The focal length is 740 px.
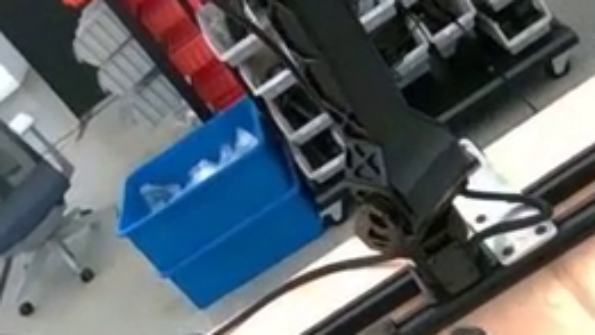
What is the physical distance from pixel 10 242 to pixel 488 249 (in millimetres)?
3117

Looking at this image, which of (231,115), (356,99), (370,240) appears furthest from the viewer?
(231,115)

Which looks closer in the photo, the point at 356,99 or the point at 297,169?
the point at 356,99

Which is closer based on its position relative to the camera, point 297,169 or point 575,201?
point 575,201

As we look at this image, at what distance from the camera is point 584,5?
2367mm

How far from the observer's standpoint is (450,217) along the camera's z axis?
1.925ft

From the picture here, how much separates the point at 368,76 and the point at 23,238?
3192 mm

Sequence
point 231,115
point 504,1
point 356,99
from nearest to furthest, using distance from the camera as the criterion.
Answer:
point 356,99 → point 504,1 → point 231,115

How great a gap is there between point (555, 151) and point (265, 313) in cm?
32.6

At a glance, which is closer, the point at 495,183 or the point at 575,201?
the point at 575,201

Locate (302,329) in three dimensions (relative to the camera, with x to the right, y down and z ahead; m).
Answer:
(0.004, 0.160, 0.716)

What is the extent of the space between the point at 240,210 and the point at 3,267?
209.7cm

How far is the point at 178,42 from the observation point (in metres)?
2.786

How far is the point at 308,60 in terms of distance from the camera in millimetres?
486

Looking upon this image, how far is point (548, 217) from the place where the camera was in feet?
2.000

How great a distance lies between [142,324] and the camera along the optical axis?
268.4 centimetres

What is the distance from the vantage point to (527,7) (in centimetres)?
227.7

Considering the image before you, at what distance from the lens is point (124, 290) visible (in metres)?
2.976

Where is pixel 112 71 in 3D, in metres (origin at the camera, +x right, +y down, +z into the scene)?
(-0.726, -0.371, 2.877)

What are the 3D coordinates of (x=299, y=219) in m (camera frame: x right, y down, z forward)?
(0.004, 0.177, 2.445)

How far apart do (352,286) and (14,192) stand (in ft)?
9.956

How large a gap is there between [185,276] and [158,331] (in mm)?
283

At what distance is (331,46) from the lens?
0.480 meters
